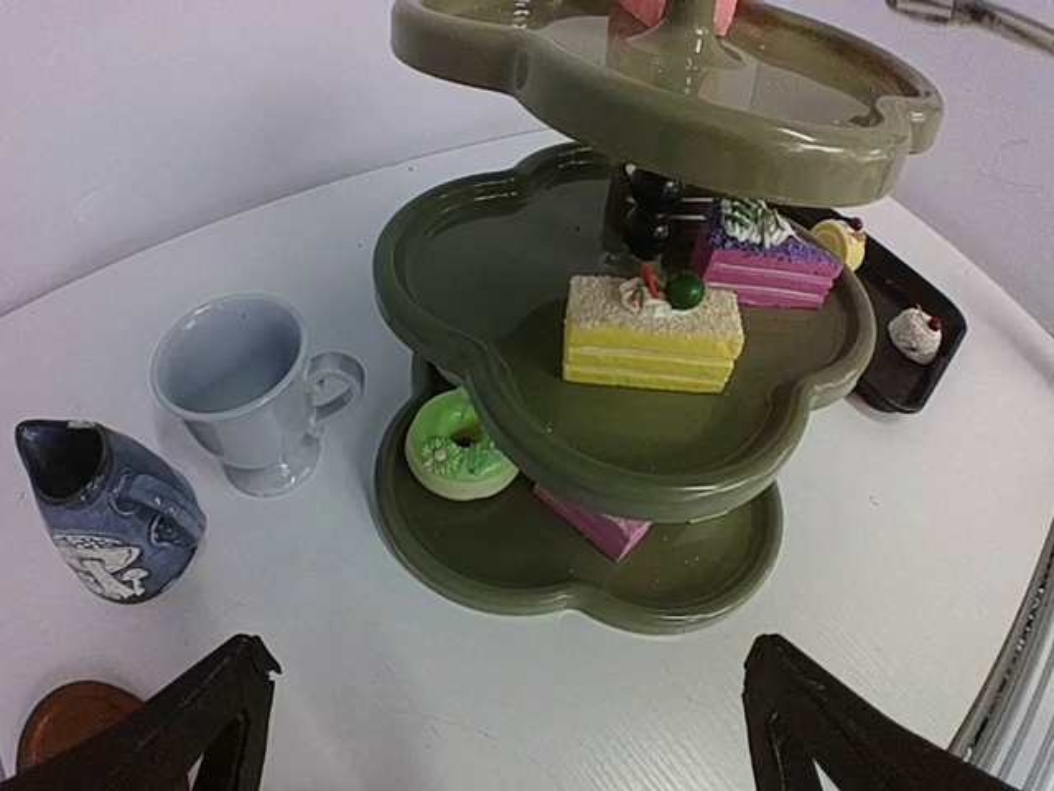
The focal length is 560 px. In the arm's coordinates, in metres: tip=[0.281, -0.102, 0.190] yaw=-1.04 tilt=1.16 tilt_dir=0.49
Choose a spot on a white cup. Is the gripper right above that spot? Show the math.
White cup: pixel (233, 371)
Spot straight below the gripper: (478, 747)
Offset right in the image ≈ -0.151 m
Offset up in the image ≈ 0.184 m
Image right, in the arm's axes = (cos(yaw), sin(yaw)) = (cos(-1.04), sin(-1.04)) = (0.506, -0.862)
Image up, in the arm's axes = (-sin(yaw), cos(yaw)) = (0.862, 0.506)
Move = offset right × image right + offset up × image up = -0.151 × (0.506, -0.862) + 0.184 × (0.862, 0.506) = (0.082, 0.223) m
Target = tip + move = (0.281, -0.102) + (0.082, 0.223) = (0.363, 0.121) m
Distance to move = √(0.082² + 0.223²) = 0.238 m
Lined up (within 0.02 m)? 0.238 ≥ 0.02, so no
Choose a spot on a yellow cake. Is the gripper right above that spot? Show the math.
Yellow cake: pixel (652, 346)
Spot straight below the gripper: (478, 747)
Offset right in the image ≈ 0.055 m
Offset up in the image ≈ 0.119 m
Image right, in the arm's axes = (cos(yaw), sin(yaw)) = (cos(-1.04), sin(-1.04)) = (0.506, -0.862)
Image up, in the arm's axes = (-sin(yaw), cos(yaw)) = (0.862, 0.506)
Move = offset right × image right + offset up × image up = 0.055 × (0.506, -0.862) + 0.119 × (0.862, 0.506) = (0.130, 0.013) m
Target = tip + move = (0.281, -0.102) + (0.130, 0.013) = (0.411, -0.089) m
Distance to move = √(0.130² + 0.013²) = 0.131 m
Lined up (within 0.02 m)? 0.131 ≥ 0.02, so no
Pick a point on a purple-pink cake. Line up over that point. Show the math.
Purple-pink cake: pixel (748, 254)
Spot straight below the gripper: (478, 747)
Offset right in the image ≈ 0.109 m
Offset up in the image ≈ 0.174 m
Image right, in the arm's axes = (cos(yaw), sin(yaw)) = (cos(-1.04), sin(-1.04)) = (0.506, -0.862)
Image up, in the arm's axes = (-sin(yaw), cos(yaw)) = (0.862, 0.506)
Move = offset right × image right + offset up × image up = 0.109 × (0.506, -0.862) + 0.174 × (0.862, 0.506) = (0.205, -0.006) m
Target = tip + move = (0.281, -0.102) + (0.205, -0.006) = (0.486, -0.108) m
Distance to move = √(0.205² + (-0.006)²) = 0.205 m
Already lined up (within 0.02 m)? 0.205 ≥ 0.02, so no
